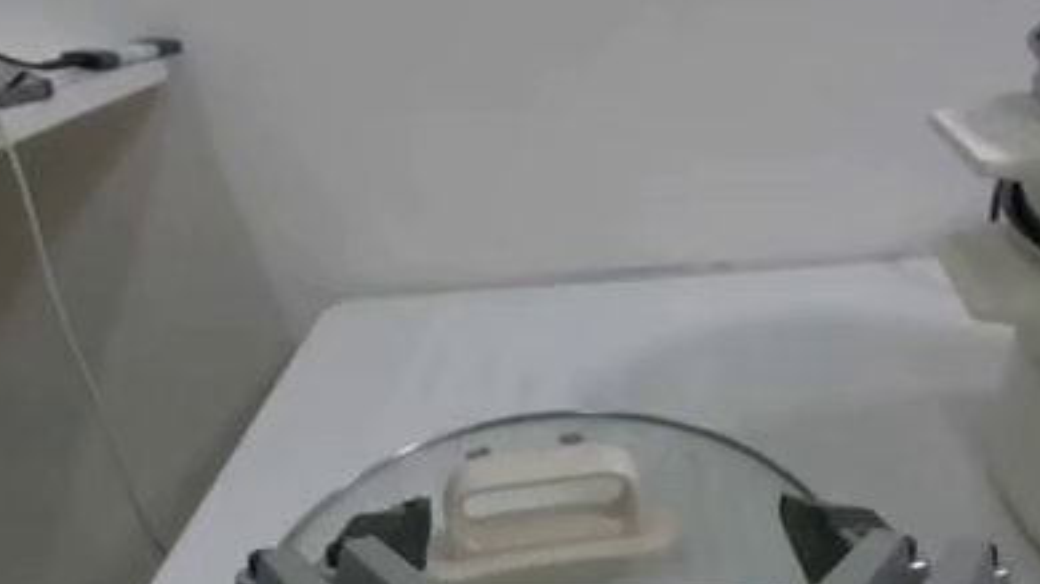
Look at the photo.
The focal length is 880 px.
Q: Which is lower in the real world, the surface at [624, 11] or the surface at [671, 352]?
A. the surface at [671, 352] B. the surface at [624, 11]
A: A.
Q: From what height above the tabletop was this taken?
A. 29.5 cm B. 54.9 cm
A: A.
